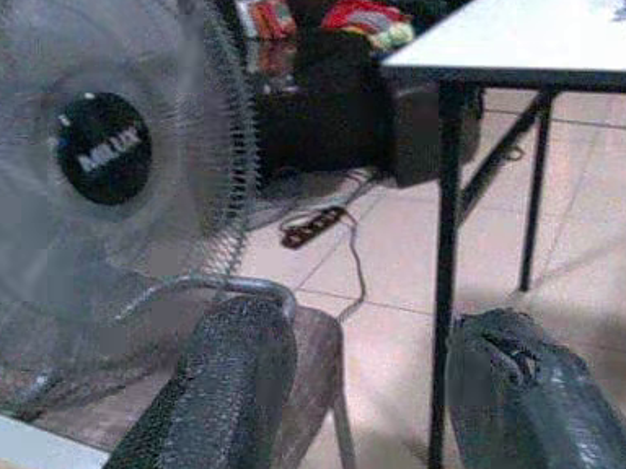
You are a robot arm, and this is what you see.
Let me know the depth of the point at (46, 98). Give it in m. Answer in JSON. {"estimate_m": 0.525}
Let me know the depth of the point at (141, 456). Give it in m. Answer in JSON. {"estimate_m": 0.063}
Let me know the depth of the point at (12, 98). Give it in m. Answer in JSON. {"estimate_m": 0.508}
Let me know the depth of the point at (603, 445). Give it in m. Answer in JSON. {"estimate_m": 0.061}
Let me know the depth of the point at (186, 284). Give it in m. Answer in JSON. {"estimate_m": 0.698}
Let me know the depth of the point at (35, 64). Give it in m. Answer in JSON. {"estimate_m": 0.519}
